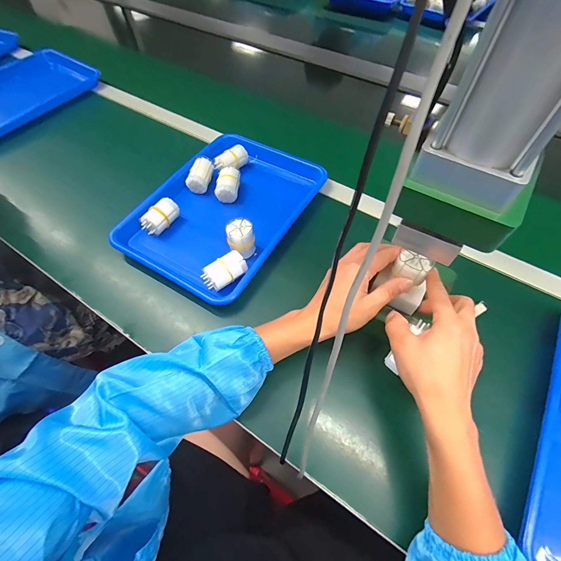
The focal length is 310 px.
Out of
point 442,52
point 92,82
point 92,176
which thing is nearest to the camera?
point 442,52

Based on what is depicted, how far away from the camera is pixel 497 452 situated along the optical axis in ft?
1.256

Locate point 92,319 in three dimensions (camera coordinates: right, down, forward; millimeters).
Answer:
(-424, 88, 689)

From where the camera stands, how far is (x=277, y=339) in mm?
355

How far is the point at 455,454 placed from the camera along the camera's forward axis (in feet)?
0.868

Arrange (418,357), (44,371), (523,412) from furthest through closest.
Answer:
(44,371), (523,412), (418,357)

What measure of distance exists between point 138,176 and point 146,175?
32 millimetres

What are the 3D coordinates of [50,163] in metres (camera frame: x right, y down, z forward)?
(-0.599, -0.305, 0.795)

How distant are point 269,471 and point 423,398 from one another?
0.854 metres

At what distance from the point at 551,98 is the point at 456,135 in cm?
5.1

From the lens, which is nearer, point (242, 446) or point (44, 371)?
point (242, 446)

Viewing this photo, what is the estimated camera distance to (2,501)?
217 mm

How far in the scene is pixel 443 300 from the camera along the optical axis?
32.5 centimetres

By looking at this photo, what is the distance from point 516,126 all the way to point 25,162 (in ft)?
3.111

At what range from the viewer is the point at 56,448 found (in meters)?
0.251

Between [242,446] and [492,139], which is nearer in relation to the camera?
[492,139]

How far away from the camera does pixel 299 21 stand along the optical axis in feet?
4.815

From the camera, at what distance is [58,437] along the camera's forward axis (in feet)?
0.838

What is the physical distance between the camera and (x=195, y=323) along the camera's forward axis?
45.1cm

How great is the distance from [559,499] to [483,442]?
0.083m

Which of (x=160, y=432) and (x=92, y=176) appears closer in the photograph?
(x=160, y=432)

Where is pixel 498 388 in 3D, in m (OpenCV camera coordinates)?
(0.302, 0.150, 0.424)

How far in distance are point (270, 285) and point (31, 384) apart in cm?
58.2
